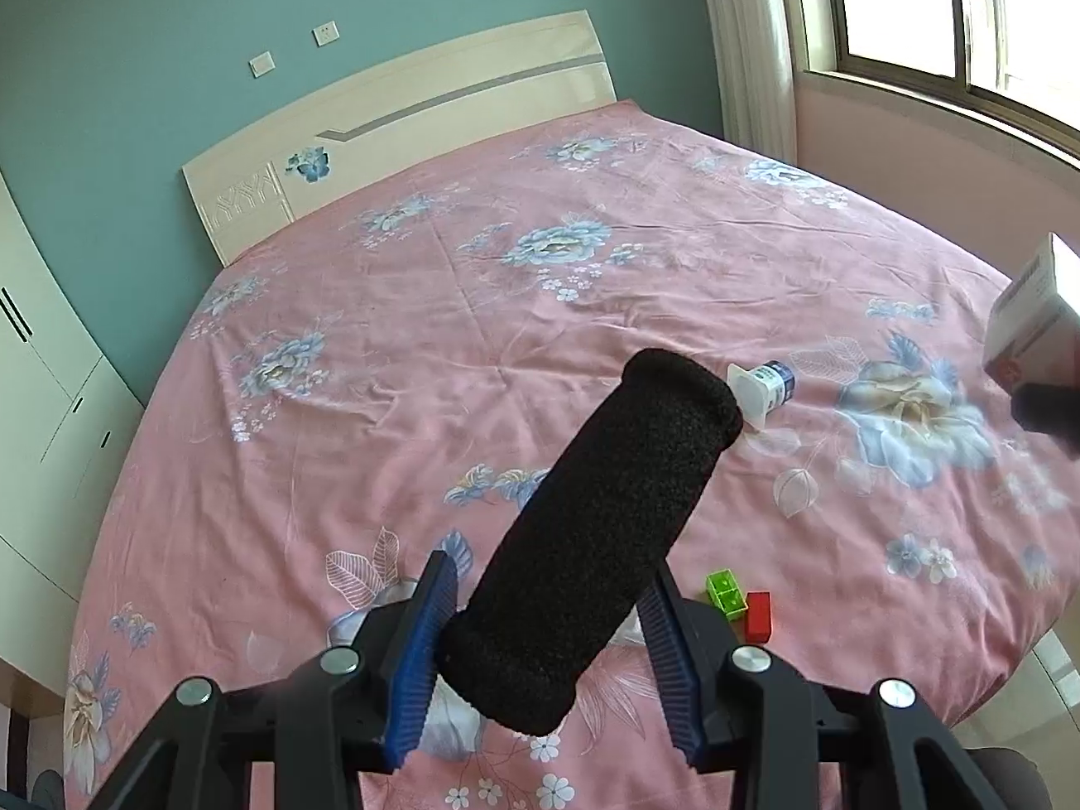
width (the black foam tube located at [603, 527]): 29 mm
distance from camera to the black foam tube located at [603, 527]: 95 mm
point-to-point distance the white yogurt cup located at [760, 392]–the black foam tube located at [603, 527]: 473 mm
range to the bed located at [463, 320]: 831 mm
